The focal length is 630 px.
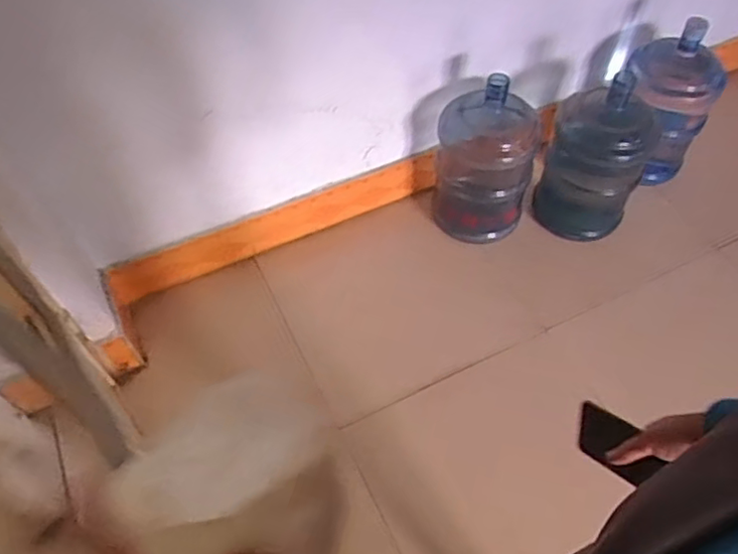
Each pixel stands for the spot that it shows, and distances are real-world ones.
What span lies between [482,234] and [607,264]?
0.705m

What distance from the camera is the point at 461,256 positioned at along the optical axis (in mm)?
2269

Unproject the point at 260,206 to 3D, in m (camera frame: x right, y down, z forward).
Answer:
(-0.310, -0.200, 1.806)

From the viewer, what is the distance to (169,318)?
1.861 meters

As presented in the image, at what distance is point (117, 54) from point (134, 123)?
0.176 meters

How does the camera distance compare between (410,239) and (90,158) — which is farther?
(410,239)

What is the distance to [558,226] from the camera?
1946 mm

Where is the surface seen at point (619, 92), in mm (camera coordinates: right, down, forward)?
(679, -500, 1692)

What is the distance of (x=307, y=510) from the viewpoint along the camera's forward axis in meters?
0.288

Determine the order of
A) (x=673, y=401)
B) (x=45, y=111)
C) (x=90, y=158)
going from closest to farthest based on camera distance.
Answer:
(x=45, y=111) < (x=90, y=158) < (x=673, y=401)

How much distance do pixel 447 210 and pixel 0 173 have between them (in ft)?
3.682

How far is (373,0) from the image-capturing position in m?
1.552

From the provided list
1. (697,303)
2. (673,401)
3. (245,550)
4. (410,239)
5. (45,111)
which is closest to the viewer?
(245,550)

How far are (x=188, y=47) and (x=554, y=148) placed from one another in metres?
0.993

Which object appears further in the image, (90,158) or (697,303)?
(697,303)

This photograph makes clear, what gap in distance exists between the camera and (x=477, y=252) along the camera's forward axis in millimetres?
2265

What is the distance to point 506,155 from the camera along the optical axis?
1.680 meters

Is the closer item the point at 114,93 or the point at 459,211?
the point at 114,93

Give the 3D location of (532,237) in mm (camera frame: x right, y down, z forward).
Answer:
(587, -143, 2253)

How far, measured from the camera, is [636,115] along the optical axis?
172.7cm

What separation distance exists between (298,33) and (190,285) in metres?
0.797

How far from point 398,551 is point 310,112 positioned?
108.2cm

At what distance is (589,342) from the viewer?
1.736 m
